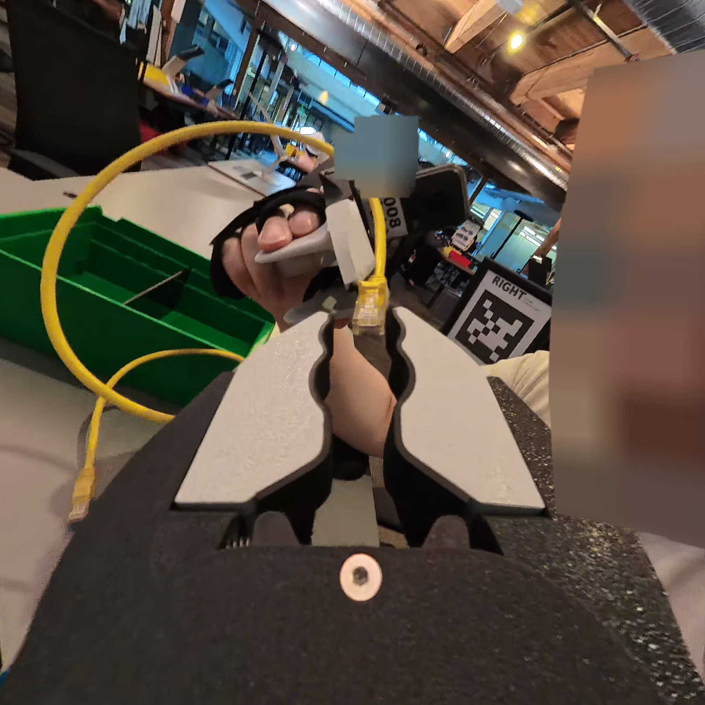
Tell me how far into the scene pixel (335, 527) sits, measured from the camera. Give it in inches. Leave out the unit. 15.1
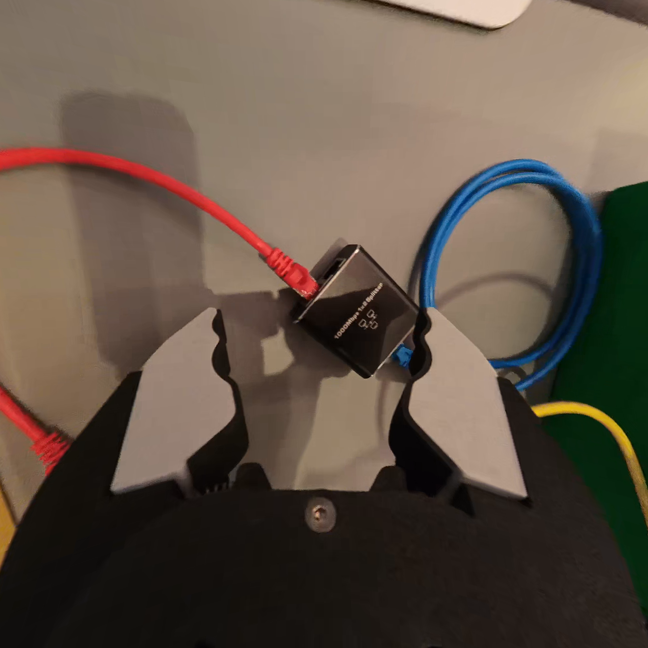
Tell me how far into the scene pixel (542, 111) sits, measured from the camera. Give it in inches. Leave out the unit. 6.6
